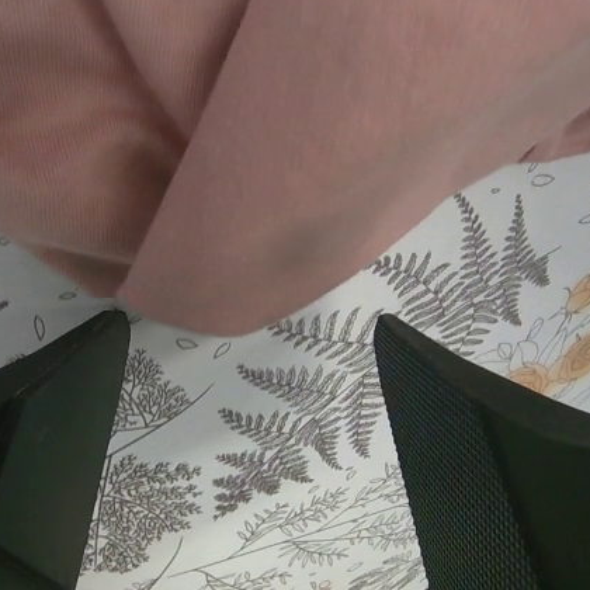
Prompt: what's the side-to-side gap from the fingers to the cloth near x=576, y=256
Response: Right by 12.7 cm.

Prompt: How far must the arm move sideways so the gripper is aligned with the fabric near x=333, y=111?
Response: Right by 1.3 cm.

